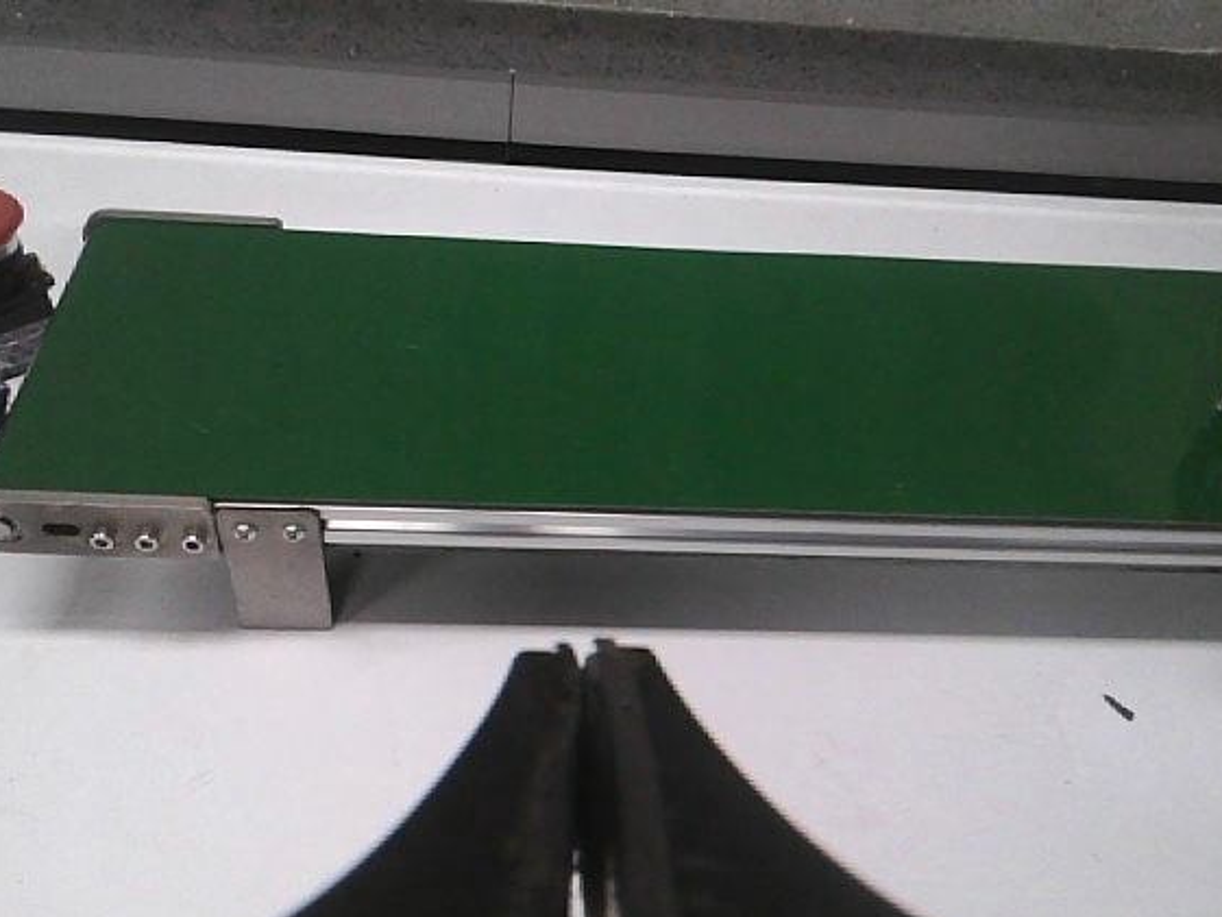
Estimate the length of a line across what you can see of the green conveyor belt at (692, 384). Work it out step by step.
Physical size ≈ 44.3 cm
Endpoints: (44, 353), (1212, 409)
Size in the image = √((1212 − 44)² + (409 − 353)²) = 1169 px
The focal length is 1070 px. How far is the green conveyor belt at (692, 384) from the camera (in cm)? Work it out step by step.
Depth = focal length × physical size / size in the image = 1070 × 44.3 / 1169 = 40.5 cm
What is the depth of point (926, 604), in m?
0.44
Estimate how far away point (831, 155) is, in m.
0.63
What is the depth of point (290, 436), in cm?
37.2
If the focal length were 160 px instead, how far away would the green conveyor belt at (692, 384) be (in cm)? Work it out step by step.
Depth = focal length × physical size / size in the image = 160 × 44.3 / 1169 = 6.1 cm
